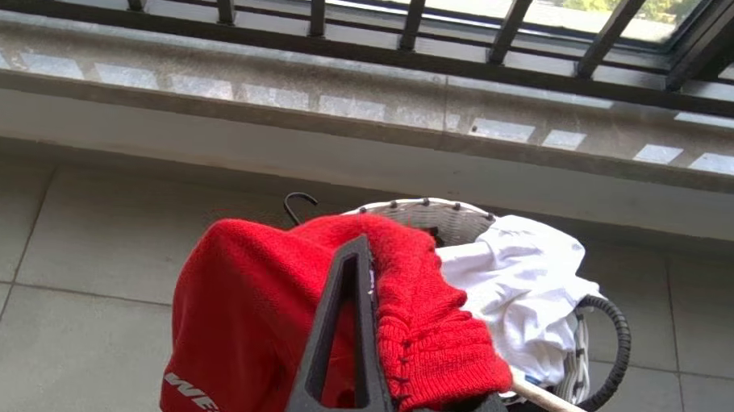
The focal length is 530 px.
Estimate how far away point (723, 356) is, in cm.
95.8
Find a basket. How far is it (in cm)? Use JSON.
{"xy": [454, 221], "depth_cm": 66.7}
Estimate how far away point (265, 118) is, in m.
0.779
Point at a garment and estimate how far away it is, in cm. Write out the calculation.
Pixel: (515, 267)
Opposite edges: (487, 231), (574, 343)
Size in pixels = √((574 - 487)² + (343 - 231)²) = 142 px
True size ≈ 15.8 cm
Depth = focal length · true size / size in pixels = 530 · 15.8 / 142 = 59.0 cm
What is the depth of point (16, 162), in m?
1.010
